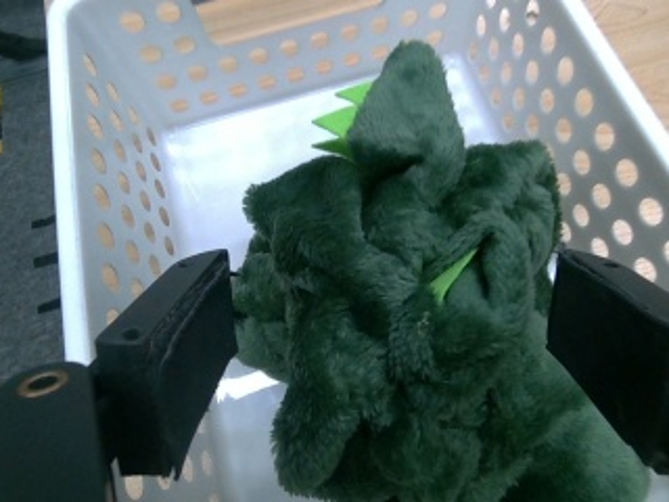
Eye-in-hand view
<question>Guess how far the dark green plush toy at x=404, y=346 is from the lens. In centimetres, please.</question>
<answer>Approximately 9.6 cm</answer>
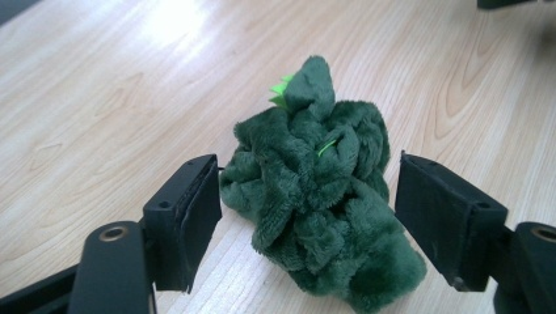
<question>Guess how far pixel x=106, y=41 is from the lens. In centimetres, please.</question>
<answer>Approximately 30.8 cm</answer>
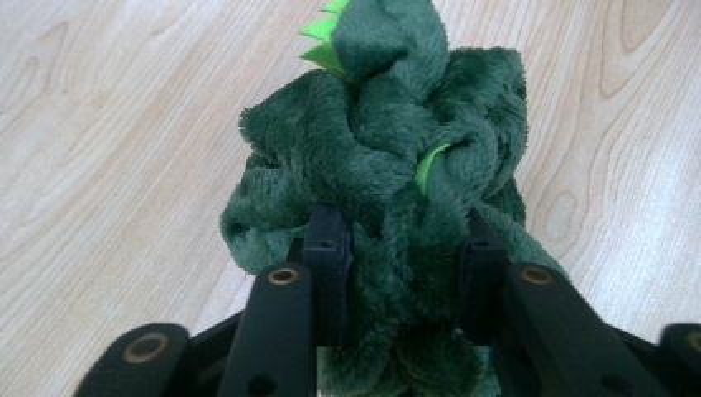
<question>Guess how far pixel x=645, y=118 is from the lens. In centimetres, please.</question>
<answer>Approximately 17.2 cm</answer>
